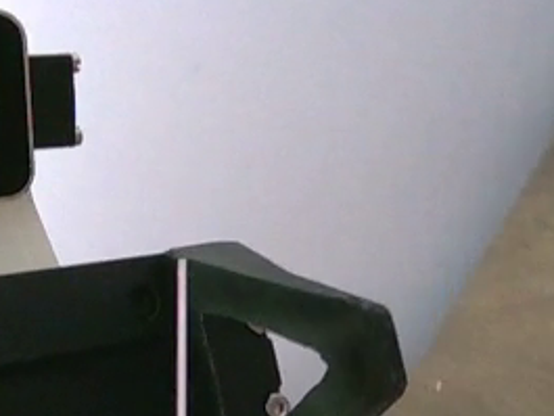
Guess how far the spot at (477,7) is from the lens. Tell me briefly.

Along the camera's viewing axis, the spot at (477,7) is 0.814 m out.

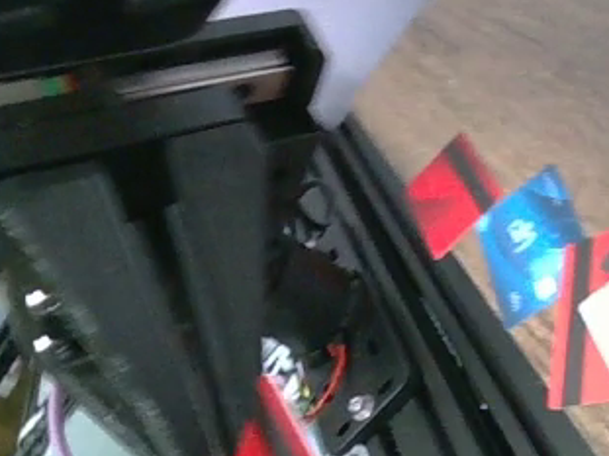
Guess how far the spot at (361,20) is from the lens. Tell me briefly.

Along the camera's viewing axis, the spot at (361,20) is 0.720 m out.

